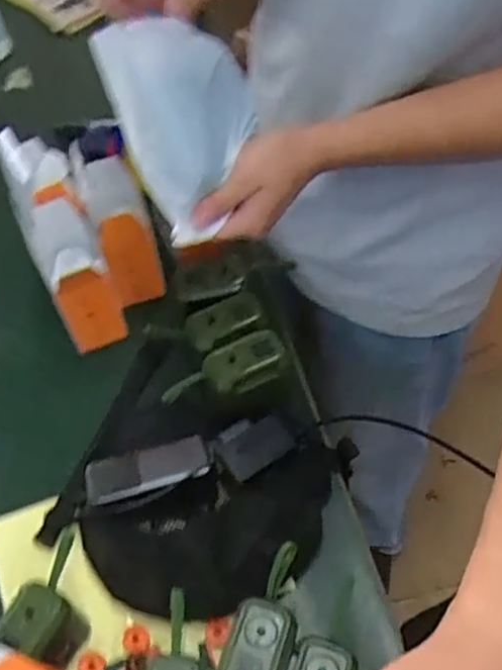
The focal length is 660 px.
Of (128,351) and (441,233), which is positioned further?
(128,351)

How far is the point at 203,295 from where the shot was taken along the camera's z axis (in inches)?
30.26

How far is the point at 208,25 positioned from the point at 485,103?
10.21 inches

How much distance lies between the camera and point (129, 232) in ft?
2.49

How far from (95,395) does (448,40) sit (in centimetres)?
51.0

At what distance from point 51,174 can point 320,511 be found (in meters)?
0.50

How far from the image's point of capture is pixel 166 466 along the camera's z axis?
663 mm

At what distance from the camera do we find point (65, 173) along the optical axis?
81.9 centimetres

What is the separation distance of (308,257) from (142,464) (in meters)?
0.29

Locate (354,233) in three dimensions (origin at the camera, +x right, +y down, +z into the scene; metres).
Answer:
(0.105, -0.098, 0.704)

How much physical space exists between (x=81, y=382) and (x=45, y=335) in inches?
3.24

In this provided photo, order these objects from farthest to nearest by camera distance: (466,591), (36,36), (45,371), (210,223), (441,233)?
(36,36), (45,371), (441,233), (210,223), (466,591)

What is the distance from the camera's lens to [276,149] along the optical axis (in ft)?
1.84

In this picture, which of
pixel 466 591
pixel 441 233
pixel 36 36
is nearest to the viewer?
pixel 466 591

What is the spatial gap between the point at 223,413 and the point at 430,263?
26.9cm

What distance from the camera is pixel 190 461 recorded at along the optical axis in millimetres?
663

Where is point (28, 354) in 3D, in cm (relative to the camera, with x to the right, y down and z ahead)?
(-27.2, 2.7, 79.8)

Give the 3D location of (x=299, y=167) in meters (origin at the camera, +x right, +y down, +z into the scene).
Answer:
(0.039, -0.132, 0.567)

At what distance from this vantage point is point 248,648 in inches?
20.40

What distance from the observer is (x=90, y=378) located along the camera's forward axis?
2.632 ft

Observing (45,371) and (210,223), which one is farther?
(45,371)

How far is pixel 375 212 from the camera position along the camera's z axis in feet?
2.21

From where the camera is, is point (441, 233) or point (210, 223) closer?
point (210, 223)
